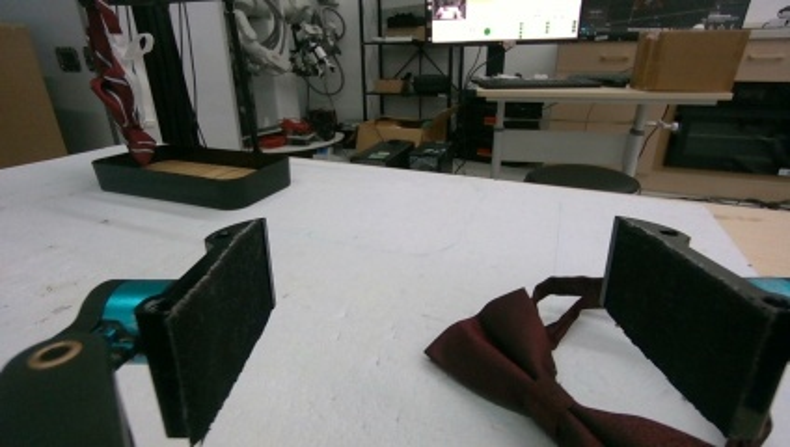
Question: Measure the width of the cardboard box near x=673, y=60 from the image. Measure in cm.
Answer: 17.7 cm

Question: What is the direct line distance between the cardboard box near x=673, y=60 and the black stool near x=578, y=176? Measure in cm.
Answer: 50.2 cm

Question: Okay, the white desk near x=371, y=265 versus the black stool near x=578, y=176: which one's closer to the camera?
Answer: The white desk

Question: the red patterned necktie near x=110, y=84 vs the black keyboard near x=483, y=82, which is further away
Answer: The black keyboard

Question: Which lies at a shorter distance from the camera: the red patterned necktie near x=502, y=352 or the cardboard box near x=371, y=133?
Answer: The red patterned necktie

